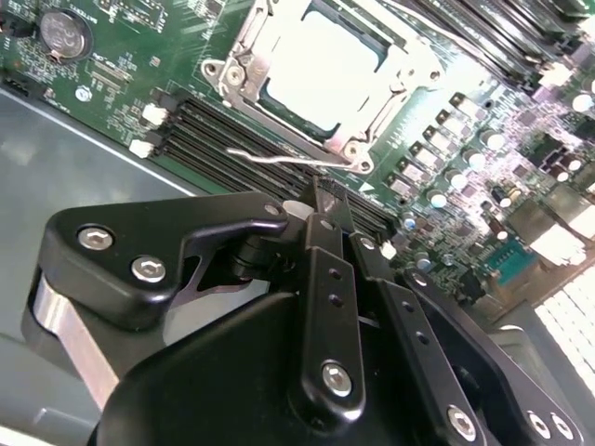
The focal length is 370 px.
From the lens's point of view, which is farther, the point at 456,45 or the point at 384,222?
the point at 384,222

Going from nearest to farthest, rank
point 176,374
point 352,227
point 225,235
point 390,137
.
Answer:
point 176,374 → point 225,235 → point 352,227 → point 390,137

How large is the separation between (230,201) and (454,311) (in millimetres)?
76

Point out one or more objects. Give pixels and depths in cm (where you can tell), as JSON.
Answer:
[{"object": "thin wire lever", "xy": [265, 161]}, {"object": "silvery cover", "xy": [321, 70], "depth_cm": 17.1}, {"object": "coin battery", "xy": [64, 32], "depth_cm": 17.1}]

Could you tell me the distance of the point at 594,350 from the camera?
16.6 centimetres

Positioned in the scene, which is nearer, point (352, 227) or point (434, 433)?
point (434, 433)

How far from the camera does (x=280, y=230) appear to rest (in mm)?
115

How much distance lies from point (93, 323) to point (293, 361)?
3.9 cm

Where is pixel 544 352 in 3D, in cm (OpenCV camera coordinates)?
(12.6, 6.7, 18.4)

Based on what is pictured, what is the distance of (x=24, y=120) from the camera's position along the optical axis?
0.181 meters

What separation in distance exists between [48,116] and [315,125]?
0.140 meters

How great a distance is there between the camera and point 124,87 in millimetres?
188

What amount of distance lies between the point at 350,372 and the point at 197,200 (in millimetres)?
62

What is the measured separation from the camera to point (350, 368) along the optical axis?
68mm

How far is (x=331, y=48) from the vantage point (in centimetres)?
16.7

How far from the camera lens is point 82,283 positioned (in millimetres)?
69

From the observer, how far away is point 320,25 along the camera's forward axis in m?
0.162

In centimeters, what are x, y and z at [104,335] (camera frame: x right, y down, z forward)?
(-3.6, 2.2, 6.9)
